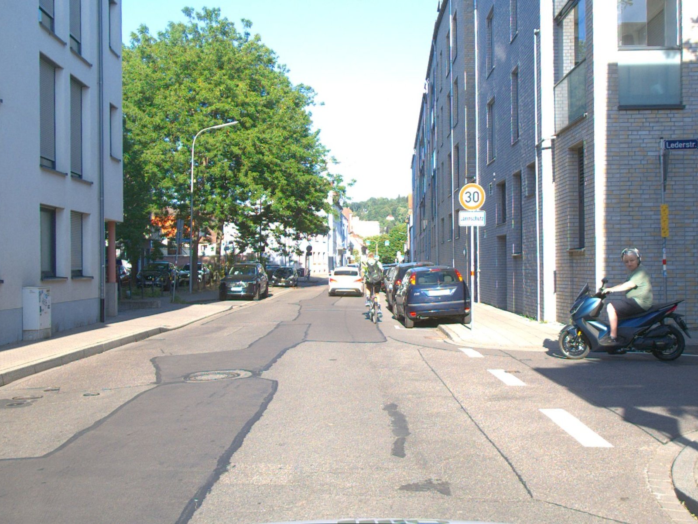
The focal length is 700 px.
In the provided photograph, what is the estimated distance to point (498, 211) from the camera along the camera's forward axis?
23188 mm

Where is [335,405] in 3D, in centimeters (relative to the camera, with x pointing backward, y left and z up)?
(-737, 14, -143)

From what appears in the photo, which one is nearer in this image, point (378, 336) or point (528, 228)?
point (378, 336)

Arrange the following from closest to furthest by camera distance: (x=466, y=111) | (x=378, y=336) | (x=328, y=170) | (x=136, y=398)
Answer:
(x=136, y=398)
(x=378, y=336)
(x=466, y=111)
(x=328, y=170)

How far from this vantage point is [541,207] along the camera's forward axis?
688 inches

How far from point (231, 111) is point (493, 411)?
3578 cm

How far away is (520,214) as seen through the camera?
20572 millimetres

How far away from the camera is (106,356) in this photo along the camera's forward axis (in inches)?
468

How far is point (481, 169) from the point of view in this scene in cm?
2586

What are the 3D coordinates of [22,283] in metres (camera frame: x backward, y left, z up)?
(-14.19, 6.56, -0.41)

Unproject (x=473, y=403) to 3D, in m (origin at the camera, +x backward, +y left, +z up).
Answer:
(-7.41, -1.32, -1.42)

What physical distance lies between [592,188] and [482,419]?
9.06 m

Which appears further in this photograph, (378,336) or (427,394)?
(378,336)

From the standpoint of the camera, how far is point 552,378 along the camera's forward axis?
905 centimetres

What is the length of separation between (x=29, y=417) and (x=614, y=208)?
1151 centimetres

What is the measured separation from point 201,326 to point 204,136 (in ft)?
77.2

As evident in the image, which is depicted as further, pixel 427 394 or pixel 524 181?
pixel 524 181

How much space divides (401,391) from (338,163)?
40.5 meters

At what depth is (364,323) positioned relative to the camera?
712 inches

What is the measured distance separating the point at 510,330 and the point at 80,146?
38.0 ft

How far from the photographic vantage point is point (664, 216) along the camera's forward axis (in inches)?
536

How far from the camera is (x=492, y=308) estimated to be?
74.8 ft

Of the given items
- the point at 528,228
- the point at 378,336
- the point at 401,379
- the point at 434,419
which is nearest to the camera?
the point at 434,419
